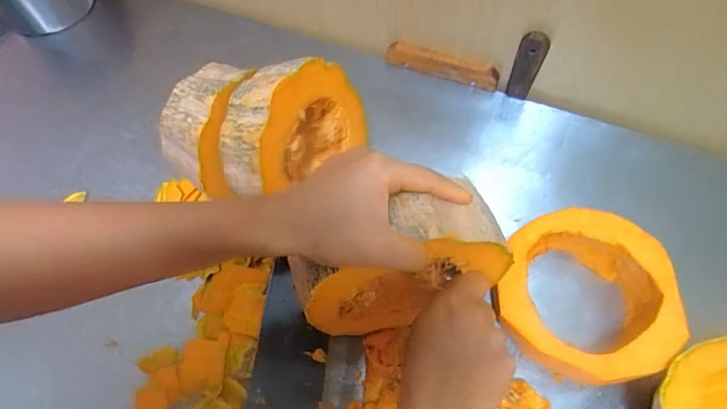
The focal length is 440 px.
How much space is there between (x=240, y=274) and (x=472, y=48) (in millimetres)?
386

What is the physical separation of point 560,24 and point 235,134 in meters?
0.37

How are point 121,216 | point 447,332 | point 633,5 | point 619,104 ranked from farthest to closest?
point 619,104 → point 633,5 → point 447,332 → point 121,216

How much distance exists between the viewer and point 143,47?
637 mm

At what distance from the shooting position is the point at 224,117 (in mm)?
393

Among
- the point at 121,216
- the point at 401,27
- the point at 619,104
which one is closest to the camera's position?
the point at 121,216

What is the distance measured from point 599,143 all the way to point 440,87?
0.20 metres

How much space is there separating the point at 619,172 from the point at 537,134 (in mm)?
100

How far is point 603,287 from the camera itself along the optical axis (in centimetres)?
43.9

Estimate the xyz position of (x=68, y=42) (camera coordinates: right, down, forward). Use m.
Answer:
(-0.444, -0.243, 0.656)

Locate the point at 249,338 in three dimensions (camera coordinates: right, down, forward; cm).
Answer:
(-10.8, 12.8, 41.5)

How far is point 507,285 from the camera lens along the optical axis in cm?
38.8

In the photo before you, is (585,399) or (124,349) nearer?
(585,399)

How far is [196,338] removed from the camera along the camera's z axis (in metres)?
0.43

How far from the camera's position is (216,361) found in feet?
1.34

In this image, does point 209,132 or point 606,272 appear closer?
point 209,132

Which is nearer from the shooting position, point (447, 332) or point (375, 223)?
point (375, 223)

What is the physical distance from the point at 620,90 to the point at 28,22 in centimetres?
82.0

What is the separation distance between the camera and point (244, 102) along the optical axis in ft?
1.26

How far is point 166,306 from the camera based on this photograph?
1.488ft

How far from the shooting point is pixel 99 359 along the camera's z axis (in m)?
0.44

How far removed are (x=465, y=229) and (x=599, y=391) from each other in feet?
0.77

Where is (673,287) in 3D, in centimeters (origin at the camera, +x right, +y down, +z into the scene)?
(26.3, 7.1, 37.0)
